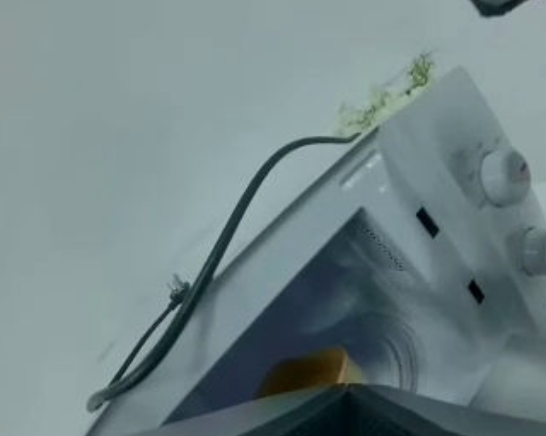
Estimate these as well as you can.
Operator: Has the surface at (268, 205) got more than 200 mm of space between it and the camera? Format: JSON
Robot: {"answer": true}
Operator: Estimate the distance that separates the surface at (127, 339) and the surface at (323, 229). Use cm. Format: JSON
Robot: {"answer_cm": 42.5}
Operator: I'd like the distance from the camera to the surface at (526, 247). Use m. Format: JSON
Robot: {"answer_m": 0.132}
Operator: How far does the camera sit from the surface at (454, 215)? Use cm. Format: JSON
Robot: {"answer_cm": 14.5}
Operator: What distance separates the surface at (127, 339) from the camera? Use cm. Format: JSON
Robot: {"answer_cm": 40.3}
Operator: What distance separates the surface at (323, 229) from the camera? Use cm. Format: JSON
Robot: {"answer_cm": 14.8}
